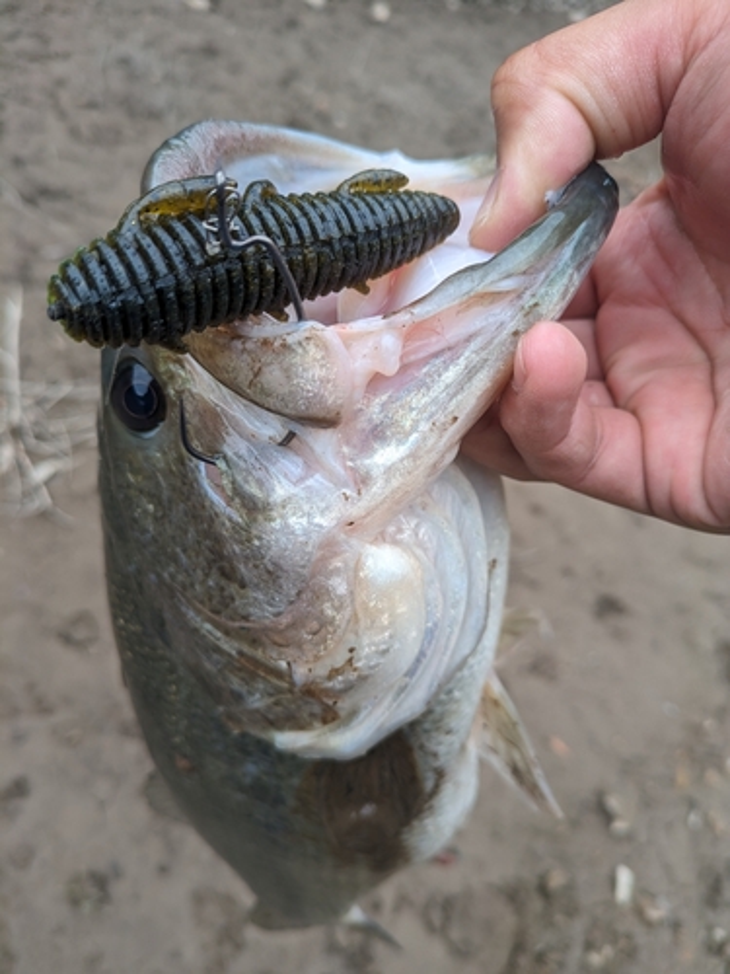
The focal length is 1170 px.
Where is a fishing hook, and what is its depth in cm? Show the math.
Pixel: (250, 242)
Opposite edges: (215, 189), (304, 320)
Size in pixels = √((304 - 215)² + (320 - 189)²) = 158 px
True size ≈ 3.3 cm
Depth = focal length × true size / size in pixels = 1170 × 3.3 / 158 = 24.4 cm
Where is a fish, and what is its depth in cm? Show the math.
Pixel: (328, 536)
Opposite edges: (281, 928), (374, 156)
Size in pixels = √((374 - 281)² + (928 - 156)²) = 778 px
True size ≈ 20.5 cm
Depth = focal length × true size / size in pixels = 1170 × 20.5 / 778 = 30.8 cm
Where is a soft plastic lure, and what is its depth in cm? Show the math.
Pixel: (240, 256)
Opposite edges: (49, 299), (454, 205)
Size in pixels = √((454 - 49)² + (299 - 205)²) = 416 px
True size ≈ 8.8 cm
Depth = focal length × true size / size in pixels = 1170 × 8.8 / 416 = 24.8 cm
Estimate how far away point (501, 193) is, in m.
0.319
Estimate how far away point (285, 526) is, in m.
0.290
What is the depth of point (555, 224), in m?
0.296
